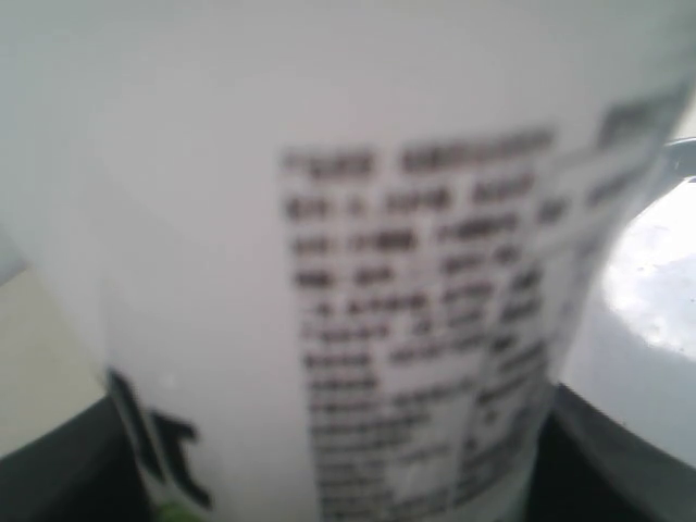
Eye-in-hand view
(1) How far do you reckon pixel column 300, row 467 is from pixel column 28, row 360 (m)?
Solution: Looks like 0.208 meters.
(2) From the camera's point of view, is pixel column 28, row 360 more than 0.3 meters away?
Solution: no
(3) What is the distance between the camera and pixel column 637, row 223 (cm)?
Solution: 21.7 centimeters.
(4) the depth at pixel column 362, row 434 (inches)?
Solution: 2.4 inches from the camera.
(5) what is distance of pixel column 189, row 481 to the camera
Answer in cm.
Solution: About 6.7 centimeters from the camera.
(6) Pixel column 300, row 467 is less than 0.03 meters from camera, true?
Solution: no
